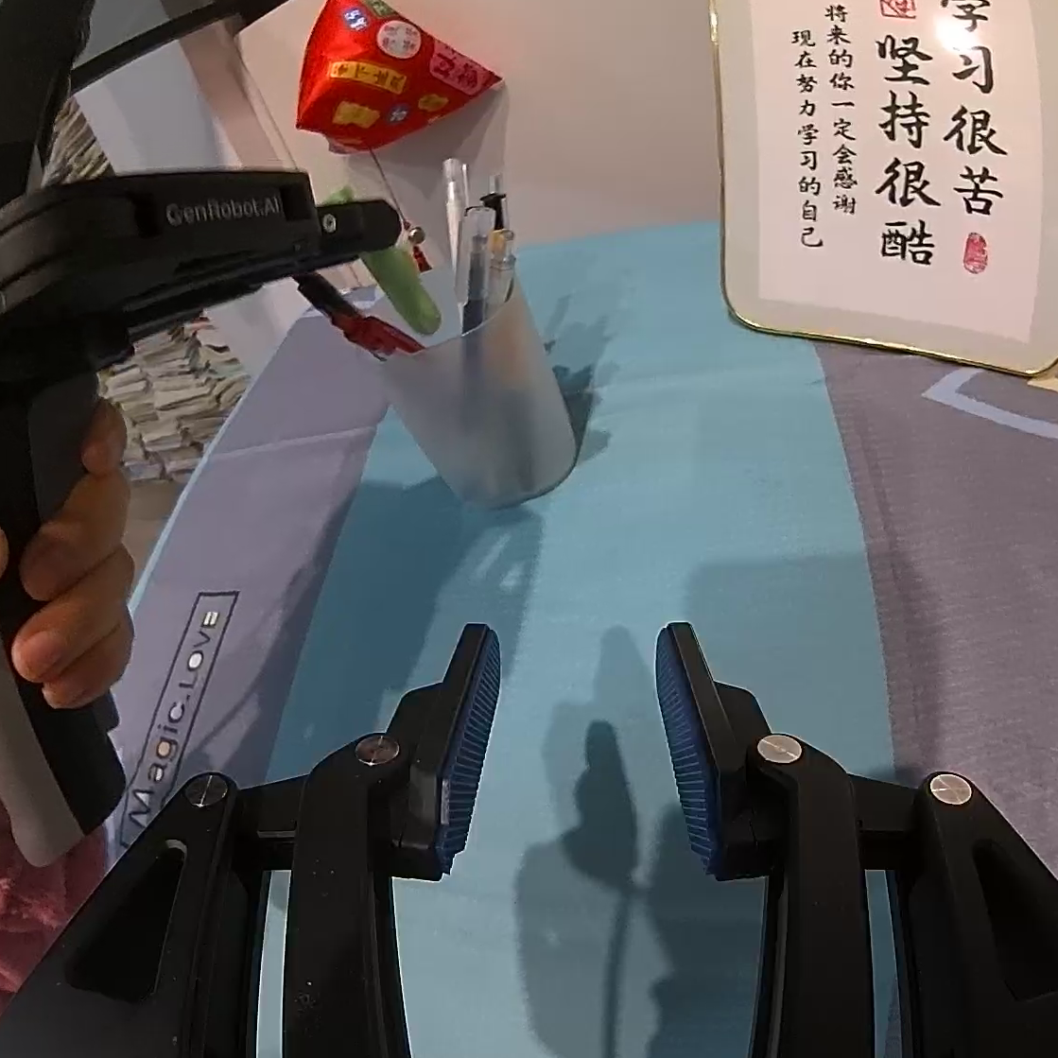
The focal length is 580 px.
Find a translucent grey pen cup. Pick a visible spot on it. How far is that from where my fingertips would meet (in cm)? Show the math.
Where the fingertips would meet: at (586, 649), depth ~ 12.9 cm
Translucent grey pen cup: at (482, 404), depth ~ 22.5 cm
Forward = object depth - fingertip depth = 22.5 - 12.9 = 9.6 cm
Right of the fingertips ~ -4.0 cm
Down from the fingertips ~ -7.0 cm
Straight-line distance = sqrt(forward**2 + right**2 + down**2) = sqrt(9.6**2 + (-4.0)**2 + (-7.0)**2) = 12.5 cm
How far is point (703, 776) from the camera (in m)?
0.075
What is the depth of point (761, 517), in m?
0.231
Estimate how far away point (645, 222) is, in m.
0.610
